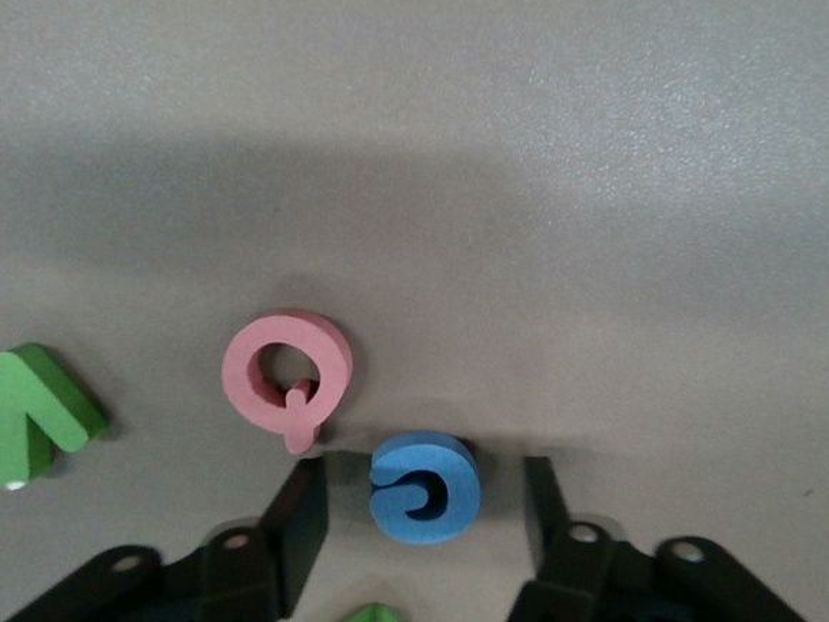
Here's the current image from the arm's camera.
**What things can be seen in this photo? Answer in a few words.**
Coloured foam-like letters, black gripper fingers, grey surface

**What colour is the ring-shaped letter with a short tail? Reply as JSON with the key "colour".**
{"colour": "pink"}

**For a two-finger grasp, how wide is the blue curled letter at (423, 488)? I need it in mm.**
30 mm

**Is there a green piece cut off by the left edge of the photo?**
Yes, a green piece is partly visible at the left edge.

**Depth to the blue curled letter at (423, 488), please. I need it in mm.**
151 mm

